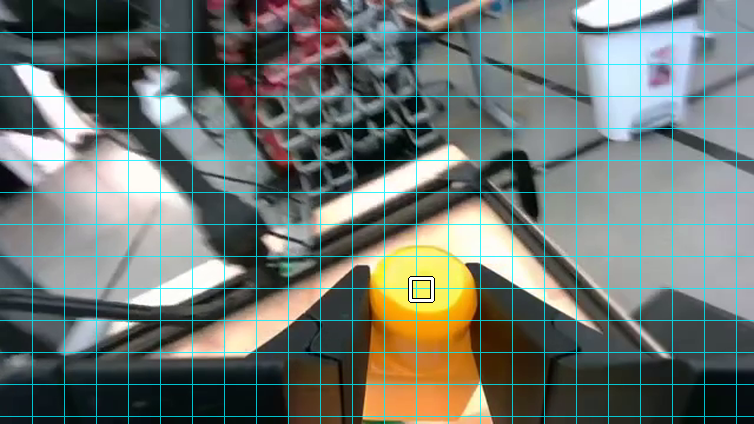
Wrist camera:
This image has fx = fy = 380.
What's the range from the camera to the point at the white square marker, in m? 0.085m
